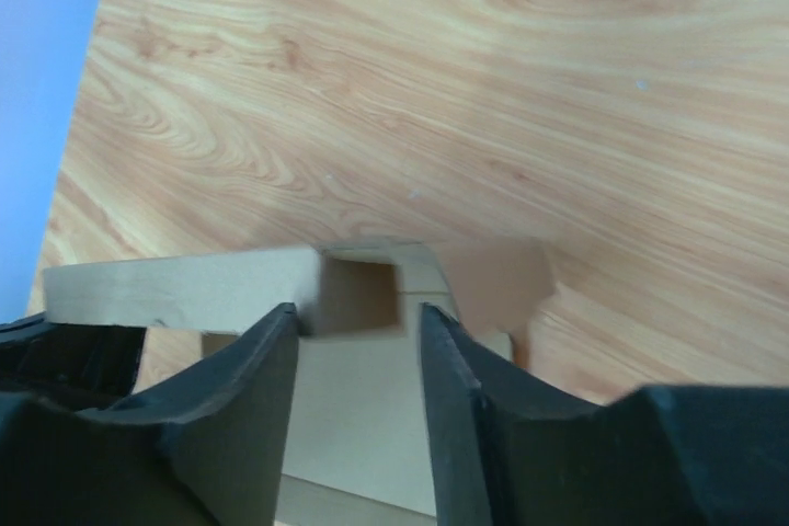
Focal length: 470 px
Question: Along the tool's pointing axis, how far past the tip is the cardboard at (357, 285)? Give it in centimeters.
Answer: ~1.3 cm

